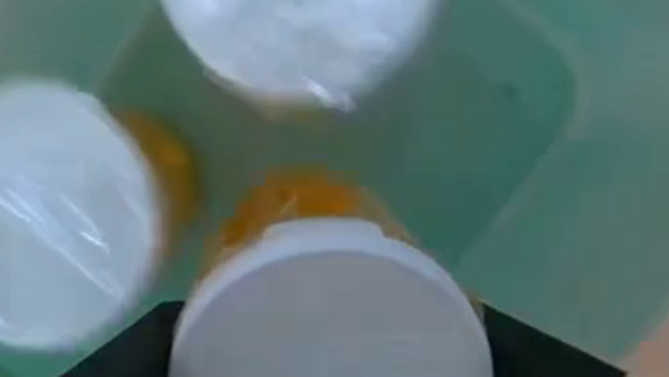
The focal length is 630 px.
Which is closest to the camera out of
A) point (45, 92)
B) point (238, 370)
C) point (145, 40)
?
point (238, 370)

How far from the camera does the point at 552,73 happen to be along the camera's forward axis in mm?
181

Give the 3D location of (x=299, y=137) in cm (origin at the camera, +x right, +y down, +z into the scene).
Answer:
(-1.0, -1.4, 17.7)

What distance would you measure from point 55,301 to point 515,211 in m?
0.127

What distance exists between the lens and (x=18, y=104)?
4.16 inches

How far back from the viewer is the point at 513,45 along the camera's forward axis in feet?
0.588

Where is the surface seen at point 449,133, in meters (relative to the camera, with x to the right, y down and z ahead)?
(0.031, -0.015, 0.180)

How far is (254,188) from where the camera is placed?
0.576ft

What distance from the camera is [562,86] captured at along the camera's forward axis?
182 millimetres

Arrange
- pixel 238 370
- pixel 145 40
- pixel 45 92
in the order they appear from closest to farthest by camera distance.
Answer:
pixel 238 370 → pixel 45 92 → pixel 145 40

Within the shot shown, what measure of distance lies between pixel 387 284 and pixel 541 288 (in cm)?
11.5

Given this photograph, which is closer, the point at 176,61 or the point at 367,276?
the point at 367,276

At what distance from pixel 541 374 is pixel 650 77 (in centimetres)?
13.3

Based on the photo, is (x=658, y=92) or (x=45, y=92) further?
(x=658, y=92)

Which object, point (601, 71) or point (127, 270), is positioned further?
point (601, 71)

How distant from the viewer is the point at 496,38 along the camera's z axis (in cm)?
17.9

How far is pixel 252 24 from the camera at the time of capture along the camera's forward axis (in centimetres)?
10.7

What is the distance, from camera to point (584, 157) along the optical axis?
7.31 inches

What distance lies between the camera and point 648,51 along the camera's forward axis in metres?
0.184

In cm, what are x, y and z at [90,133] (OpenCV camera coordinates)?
(-4.2, -1.0, 10.7)

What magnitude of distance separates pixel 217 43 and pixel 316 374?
56 mm

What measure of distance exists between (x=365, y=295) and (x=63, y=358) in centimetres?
12.8

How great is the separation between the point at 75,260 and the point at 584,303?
0.475 ft
